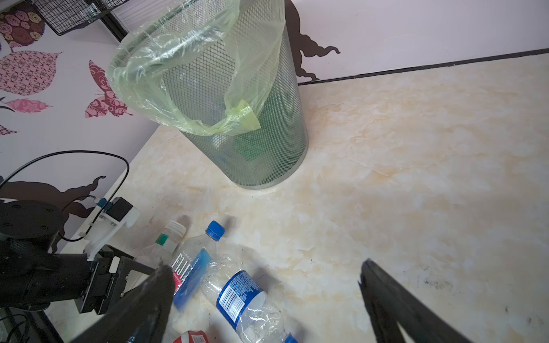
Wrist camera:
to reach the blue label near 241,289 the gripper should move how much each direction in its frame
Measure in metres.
0.032 m to the left, 0.171 m down, 0.097 m forward
